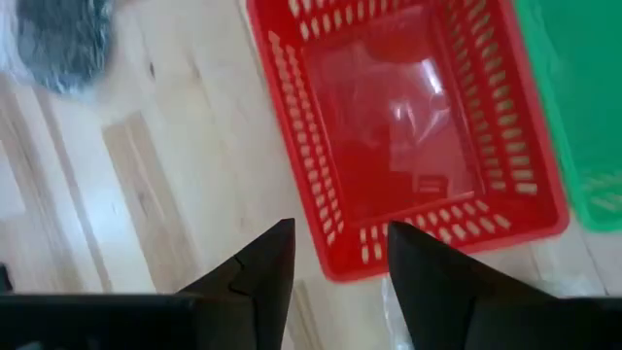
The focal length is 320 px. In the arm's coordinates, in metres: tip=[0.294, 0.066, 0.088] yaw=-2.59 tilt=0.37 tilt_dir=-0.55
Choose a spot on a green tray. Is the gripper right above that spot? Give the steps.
Green tray: pixel (570, 28)
Going straight down, the gripper lands at: (353, 199)
Error right in the image ≈ 0.123 m
Error up in the image ≈ 0.101 m
Image right, in the arm's axes = (cos(yaw), sin(yaw)) = (cos(-2.59), sin(-2.59)) = (-0.852, -0.524)
Image up, in the arm's axes = (-sin(yaw), cos(yaw)) = (0.524, -0.852)
Move = error right × image right + error up × image up = 0.123 × (-0.852, -0.524) + 0.101 × (0.524, -0.852) = (-0.052, -0.151) m
New position = tip + move = (0.294, 0.066) + (-0.052, -0.151) = (0.242, -0.085) m
Distance to move = √((-0.052)² + (-0.151)²) = 0.160 m
Lined up (within 0.02 m)? 0.160 ≥ 0.02, so no
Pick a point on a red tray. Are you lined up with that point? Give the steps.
Red tray: pixel (398, 74)
Going straight down, the gripper lands at: (353, 199)
Error right in the image ≈ 0.028 m
Error up in the image ≈ 0.079 m
Image right, in the arm's axes = (cos(yaw), sin(yaw)) = (cos(-2.59), sin(-2.59)) = (-0.852, -0.524)
Image up, in the arm's axes = (-sin(yaw), cos(yaw)) = (0.524, -0.852)
Move = error right × image right + error up × image up = 0.028 × (-0.852, -0.524) + 0.079 × (0.524, -0.852) = (0.018, -0.082) m
New position = tip + move = (0.294, 0.066) + (0.018, -0.082) = (0.312, -0.016) m
Distance to move = √(0.018² + (-0.082)²) = 0.084 m
Lined up (within 0.02 m)? 0.084 ≥ 0.02, so no
